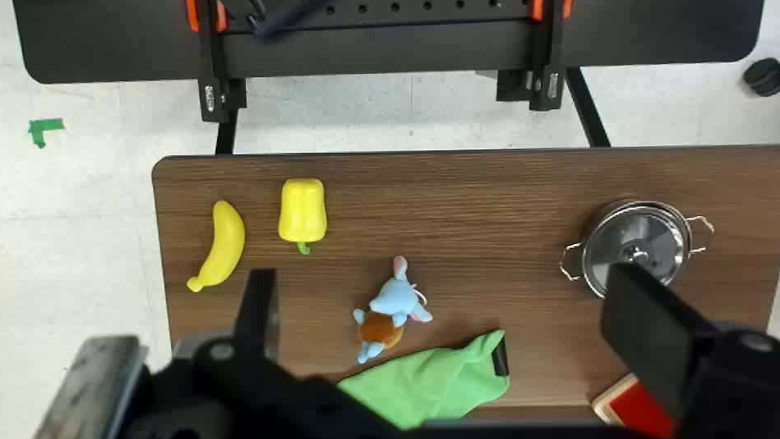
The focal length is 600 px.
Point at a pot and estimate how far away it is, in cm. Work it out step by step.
Location: (638, 232)
Edge pixels: (560, 259), (714, 228)
Size in the image = sqrt((714 - 560)^2 + (259 - 228)^2) = 157 px
True size ≈ 15.3 cm
Depth = focal length * true size / size in the image = 600 * 15.3 / 157 = 58.5 cm
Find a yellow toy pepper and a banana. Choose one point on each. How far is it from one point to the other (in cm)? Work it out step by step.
Yellow toy pepper: pixel (304, 214), depth ≈ 55.6 cm
Banana: pixel (227, 246), depth ≈ 58.8 cm
Difference in the image plane ≈ 8.3 cm
Depth difference = 58.8 - 55.6 = 3.2 cm
Total distance = sqrt(difference in the image plane^2 + depth difference^2) = sqrt(8.3^2 + 3.2^2) = 8.9 cm
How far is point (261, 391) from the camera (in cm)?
9.7
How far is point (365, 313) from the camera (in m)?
0.631
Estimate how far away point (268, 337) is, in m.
0.130
